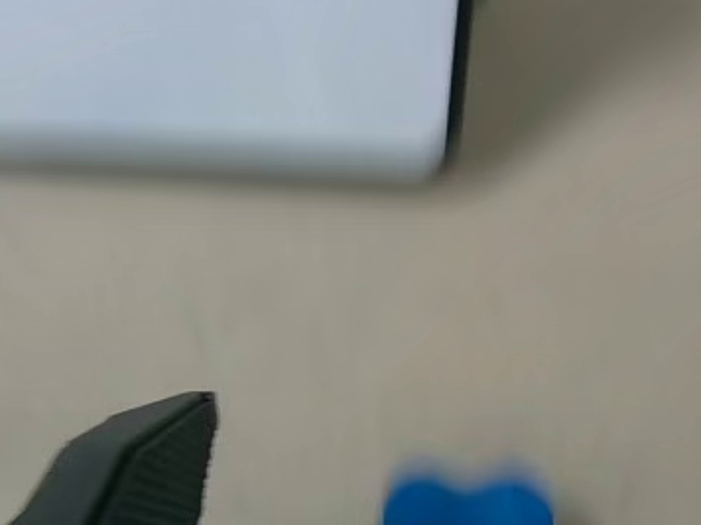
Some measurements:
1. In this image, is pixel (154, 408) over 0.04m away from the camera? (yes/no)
yes
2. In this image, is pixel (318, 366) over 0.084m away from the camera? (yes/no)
yes
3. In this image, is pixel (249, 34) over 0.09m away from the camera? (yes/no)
yes
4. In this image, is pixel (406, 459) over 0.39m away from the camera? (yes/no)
no
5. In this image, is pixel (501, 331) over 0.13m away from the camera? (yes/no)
yes
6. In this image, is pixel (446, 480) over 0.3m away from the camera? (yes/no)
no
